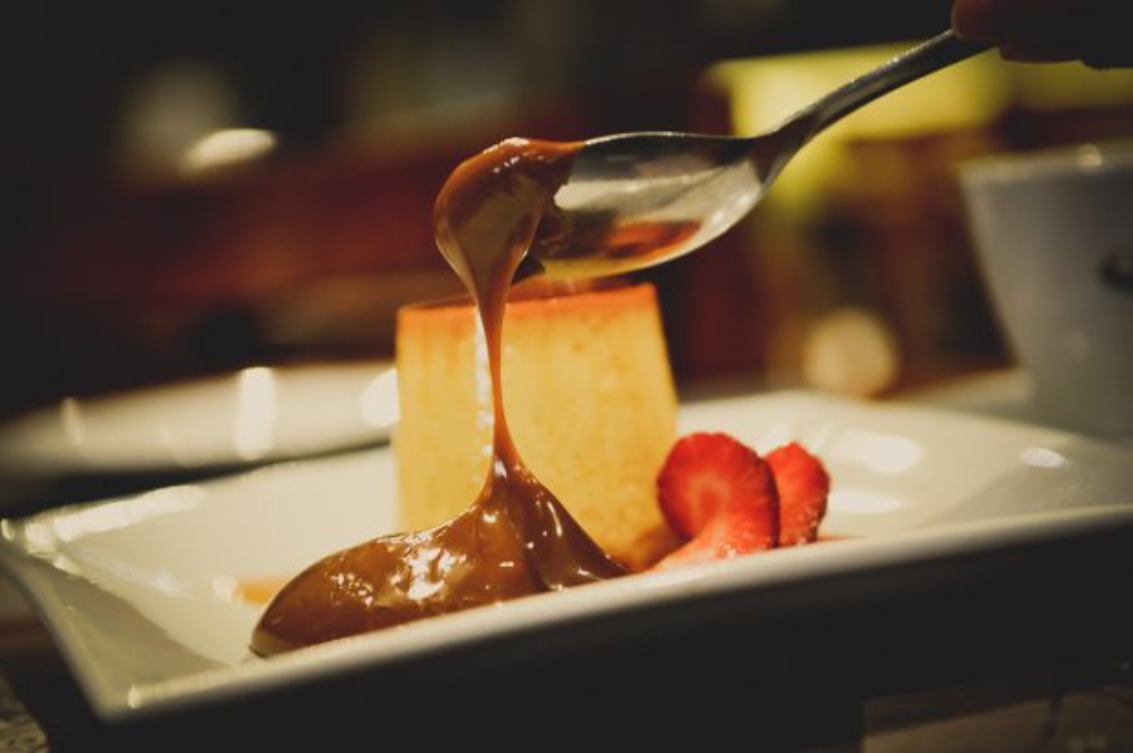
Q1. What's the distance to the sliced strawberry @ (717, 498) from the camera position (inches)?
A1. 15.1 in

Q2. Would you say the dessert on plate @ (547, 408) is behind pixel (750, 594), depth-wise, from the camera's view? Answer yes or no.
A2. yes

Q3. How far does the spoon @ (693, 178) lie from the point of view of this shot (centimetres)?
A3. 38.5 cm

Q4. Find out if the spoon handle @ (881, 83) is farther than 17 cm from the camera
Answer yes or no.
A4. yes

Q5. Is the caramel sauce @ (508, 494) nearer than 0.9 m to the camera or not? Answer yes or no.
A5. yes

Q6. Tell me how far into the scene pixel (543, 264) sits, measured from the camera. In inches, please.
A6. 15.3 in

